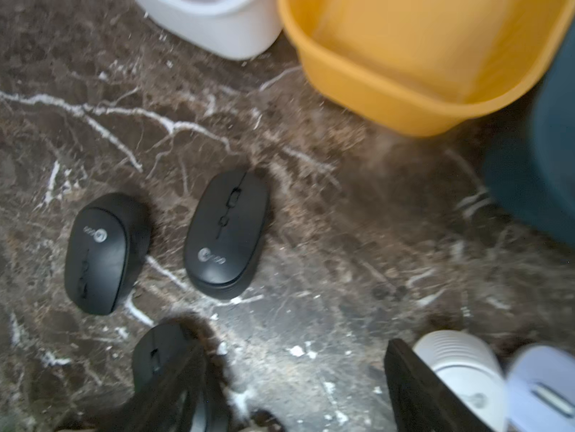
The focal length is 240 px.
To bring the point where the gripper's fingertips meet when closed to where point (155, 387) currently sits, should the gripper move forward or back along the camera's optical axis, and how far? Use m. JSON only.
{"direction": "back", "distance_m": 0.025}

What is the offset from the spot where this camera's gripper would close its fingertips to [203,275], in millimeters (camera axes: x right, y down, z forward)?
(-66, -9, 89)

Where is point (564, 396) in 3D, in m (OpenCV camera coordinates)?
(0.175, 0.106, 0.148)

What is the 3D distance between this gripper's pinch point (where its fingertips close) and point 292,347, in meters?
0.115

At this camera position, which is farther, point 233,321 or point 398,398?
point 233,321

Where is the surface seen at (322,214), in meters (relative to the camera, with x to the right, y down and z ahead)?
(0.030, -0.001, 0.203)

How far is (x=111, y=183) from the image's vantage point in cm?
23.2

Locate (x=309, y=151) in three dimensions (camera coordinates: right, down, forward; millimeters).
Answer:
(19, -51, 209)

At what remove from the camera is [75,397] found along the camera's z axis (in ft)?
0.726

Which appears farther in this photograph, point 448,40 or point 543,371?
point 448,40

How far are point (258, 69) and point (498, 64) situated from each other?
18.6cm

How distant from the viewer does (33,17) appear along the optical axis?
0.257m

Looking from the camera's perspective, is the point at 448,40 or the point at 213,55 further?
the point at 213,55

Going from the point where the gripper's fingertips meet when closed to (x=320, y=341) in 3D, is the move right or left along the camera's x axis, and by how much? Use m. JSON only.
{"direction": "right", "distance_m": 0.024}

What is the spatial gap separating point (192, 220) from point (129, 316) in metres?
0.108

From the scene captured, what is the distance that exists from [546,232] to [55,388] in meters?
0.420

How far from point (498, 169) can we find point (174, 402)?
0.215 metres

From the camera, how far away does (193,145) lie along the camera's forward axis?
0.733 ft

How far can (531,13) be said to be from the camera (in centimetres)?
15.8

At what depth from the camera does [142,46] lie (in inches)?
9.35

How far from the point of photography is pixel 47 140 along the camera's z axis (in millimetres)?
244

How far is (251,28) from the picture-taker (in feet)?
0.597

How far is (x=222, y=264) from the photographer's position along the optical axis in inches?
7.16

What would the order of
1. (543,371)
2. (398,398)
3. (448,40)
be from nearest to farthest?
(398,398), (543,371), (448,40)

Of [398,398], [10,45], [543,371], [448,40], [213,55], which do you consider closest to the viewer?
[398,398]

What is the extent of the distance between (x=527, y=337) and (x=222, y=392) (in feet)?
0.787

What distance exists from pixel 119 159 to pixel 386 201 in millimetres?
246
